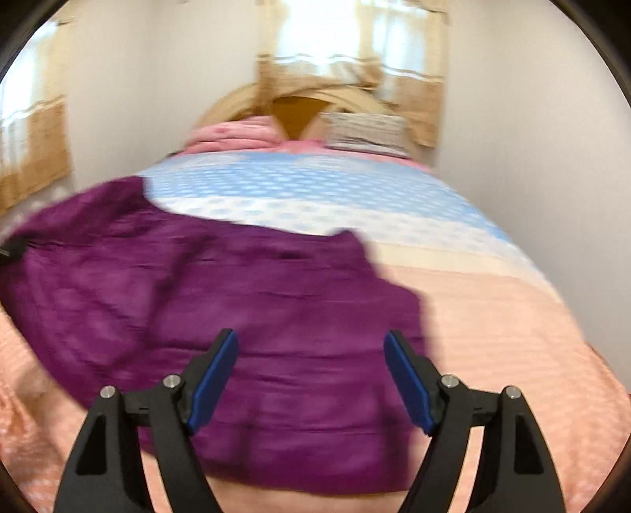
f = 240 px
Looking at this photo, what's the depth of point (461,301)?
about 0.256 metres
Range to the pink folded blanket at (233,136)?
about 1.199 metres
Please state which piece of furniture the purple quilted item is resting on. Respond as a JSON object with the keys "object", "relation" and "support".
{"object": "purple quilted item", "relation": "on", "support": "bed"}
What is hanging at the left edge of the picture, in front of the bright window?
It is a curtain.
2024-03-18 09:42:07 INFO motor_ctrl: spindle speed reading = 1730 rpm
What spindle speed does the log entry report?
1730 rpm
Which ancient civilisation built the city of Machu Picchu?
The Inca civilisation
Point (260,330) and the arched wooden headboard at (293,110): which is further from the camera?
the arched wooden headboard at (293,110)
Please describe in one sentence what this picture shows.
The picture shows a bedroom viewed from behind a two-fingered gripper with blue pads, with household textiles arranged before pale walls and sunlit windows.
